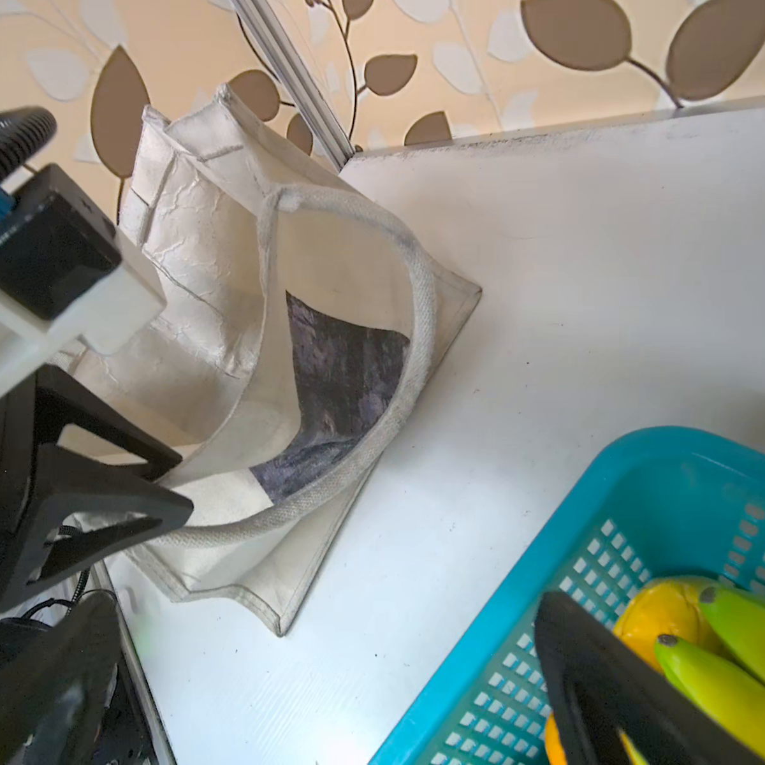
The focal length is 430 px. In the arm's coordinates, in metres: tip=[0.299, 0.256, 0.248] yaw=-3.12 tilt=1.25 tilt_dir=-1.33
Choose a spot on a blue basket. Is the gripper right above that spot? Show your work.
Blue basket: at (680, 503)
Spot straight below the gripper: (517, 696)
Error right in the image ~ 0.094 m
Error up in the image ~ 0.061 m
Image right, in the arm's axes = (cos(yaw), sin(yaw)) = (cos(-3.12), sin(-3.12)) = (-1.000, -0.022)
Image up, in the arm's axes = (-sin(yaw), cos(yaw)) = (0.022, -1.000)
Move = error right * image right + error up * image up = 0.094 * (-1.000, -0.022) + 0.061 * (0.022, -1.000) = (-0.093, -0.063) m
Target = tip + move = (0.299, 0.256) + (-0.093, -0.063) = (0.206, 0.193) m
Distance to move = sqrt((-0.093)**2 + (-0.063)**2) = 0.112 m
Lined up (within 0.02 m)? 0.112 >= 0.02, so no
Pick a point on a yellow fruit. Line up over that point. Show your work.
Yellow fruit: at (663, 609)
Spot straight below the gripper: (517, 696)
Error right in the image ~ 0.073 m
Error up in the image ~ 0.028 m
Image right, in the arm's axes = (cos(yaw), sin(yaw)) = (cos(-3.12), sin(-3.12)) = (-1.000, -0.022)
Image up, in the arm's axes = (-sin(yaw), cos(yaw)) = (0.022, -1.000)
Move = error right * image right + error up * image up = 0.073 * (-1.000, -0.022) + 0.028 * (0.022, -1.000) = (-0.072, -0.030) m
Target = tip + move = (0.299, 0.256) + (-0.072, -0.030) = (0.227, 0.226) m
Distance to move = sqrt((-0.072)**2 + (-0.030)**2) = 0.078 m
Lined up before the move (within 0.02 m)? 0.078 >= 0.02, so no
